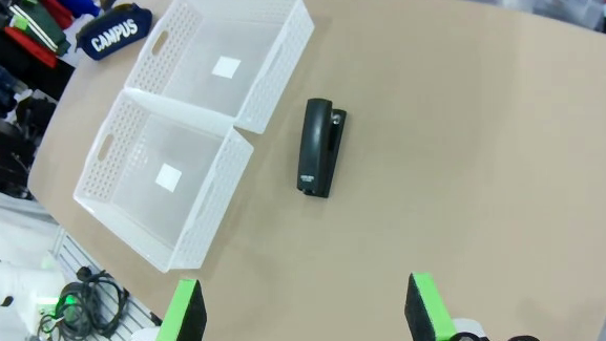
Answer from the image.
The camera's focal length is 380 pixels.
length the black stapler near (324, 122) please
In m, please.
~0.116 m
